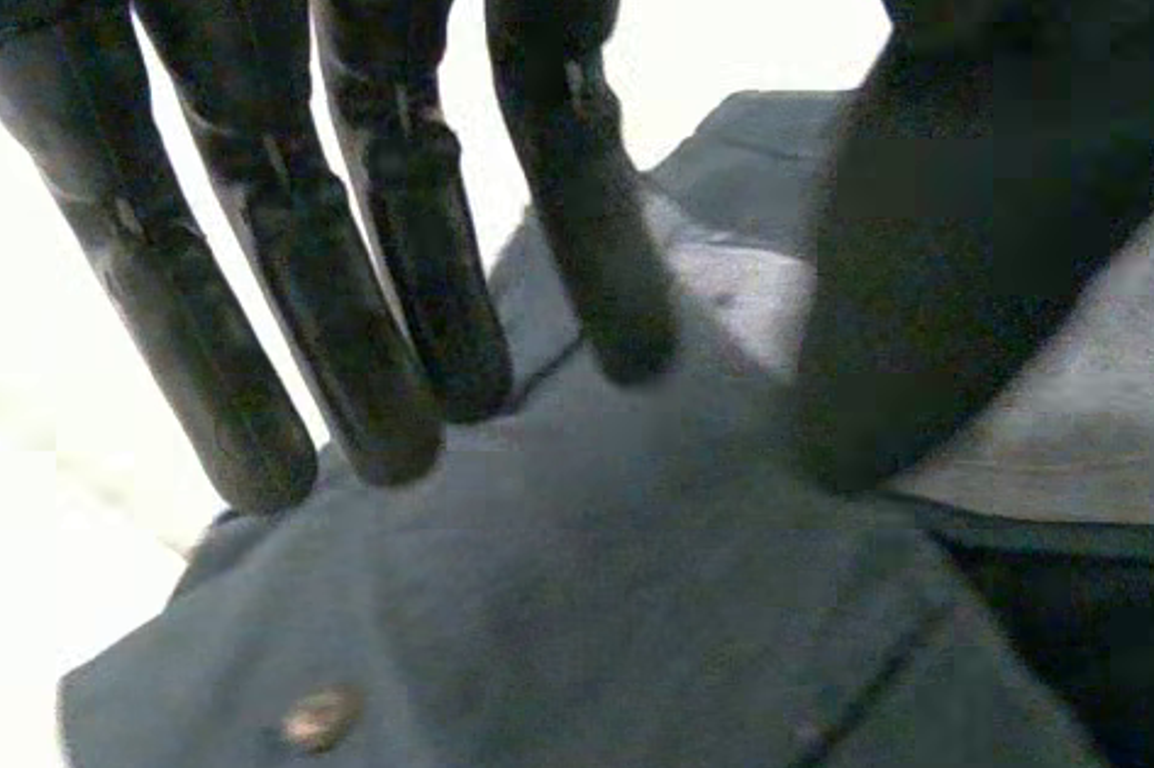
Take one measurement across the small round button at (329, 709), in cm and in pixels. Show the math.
Actual size ~ 1.7 cm
Opposite edges: (292, 747), (350, 689)
Size in the image = sqrt((350 - 292)**2 + (747 - 689)**2) = 82 px
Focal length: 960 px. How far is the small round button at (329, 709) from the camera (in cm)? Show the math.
Depth = focal length * actual size / size in the image = 960 * 1.7 / 82 = 19.9 cm
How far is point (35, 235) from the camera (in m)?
0.462
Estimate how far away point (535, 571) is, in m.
0.190
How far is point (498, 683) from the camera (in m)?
0.176
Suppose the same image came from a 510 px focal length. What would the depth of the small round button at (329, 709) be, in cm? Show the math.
Depth = focal length * actual size / size in the image = 510 * 1.7 / 82 = 10.6 cm
